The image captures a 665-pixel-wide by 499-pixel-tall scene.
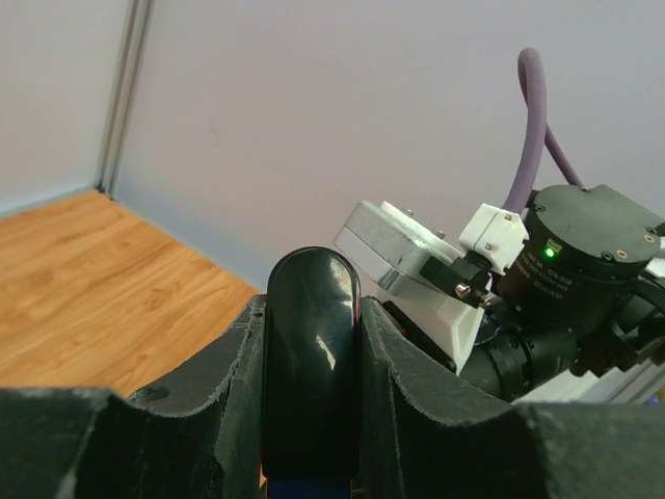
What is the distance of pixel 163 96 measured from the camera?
81.3 centimetres

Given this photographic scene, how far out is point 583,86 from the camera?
23.95 inches

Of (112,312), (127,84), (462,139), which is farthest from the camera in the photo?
(127,84)

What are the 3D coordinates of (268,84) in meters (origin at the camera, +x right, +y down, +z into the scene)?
(-0.107, -0.274, 0.746)

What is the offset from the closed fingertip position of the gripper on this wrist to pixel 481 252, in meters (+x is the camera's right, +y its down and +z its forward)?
(0.059, -0.018, 0.013)

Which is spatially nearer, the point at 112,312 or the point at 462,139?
the point at 112,312

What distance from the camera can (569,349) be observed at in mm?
247

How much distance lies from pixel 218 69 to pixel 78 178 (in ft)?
1.141

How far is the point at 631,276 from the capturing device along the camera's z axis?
0.200 meters

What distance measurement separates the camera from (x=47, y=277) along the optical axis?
632 mm

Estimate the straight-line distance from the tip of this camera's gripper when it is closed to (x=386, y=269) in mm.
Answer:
37

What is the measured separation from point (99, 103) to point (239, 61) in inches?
10.83

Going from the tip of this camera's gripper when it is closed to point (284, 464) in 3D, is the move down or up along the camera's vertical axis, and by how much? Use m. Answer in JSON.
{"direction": "down", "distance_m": 0.036}

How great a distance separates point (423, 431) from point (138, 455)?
0.106ft

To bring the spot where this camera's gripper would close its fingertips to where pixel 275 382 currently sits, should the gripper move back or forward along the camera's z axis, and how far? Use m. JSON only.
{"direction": "back", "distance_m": 0.032}

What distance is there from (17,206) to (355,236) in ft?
2.505

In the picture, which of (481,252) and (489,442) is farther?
(481,252)

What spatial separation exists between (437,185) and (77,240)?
1.947 ft

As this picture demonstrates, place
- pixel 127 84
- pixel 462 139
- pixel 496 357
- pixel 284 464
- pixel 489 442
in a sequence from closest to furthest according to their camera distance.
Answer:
pixel 489 442 < pixel 284 464 < pixel 496 357 < pixel 462 139 < pixel 127 84

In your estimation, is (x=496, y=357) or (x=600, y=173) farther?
(x=600, y=173)

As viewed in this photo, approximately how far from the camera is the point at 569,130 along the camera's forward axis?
63.2 centimetres

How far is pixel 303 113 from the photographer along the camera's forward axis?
74.6 centimetres

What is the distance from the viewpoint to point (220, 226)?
87.7 cm

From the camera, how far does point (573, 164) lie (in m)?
0.646

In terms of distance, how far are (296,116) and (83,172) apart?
43.6 centimetres

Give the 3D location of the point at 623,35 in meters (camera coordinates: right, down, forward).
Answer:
(0.367, -0.269, 0.574)

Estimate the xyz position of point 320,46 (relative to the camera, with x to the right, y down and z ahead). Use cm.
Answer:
(-1.9, -31.5, 69.8)
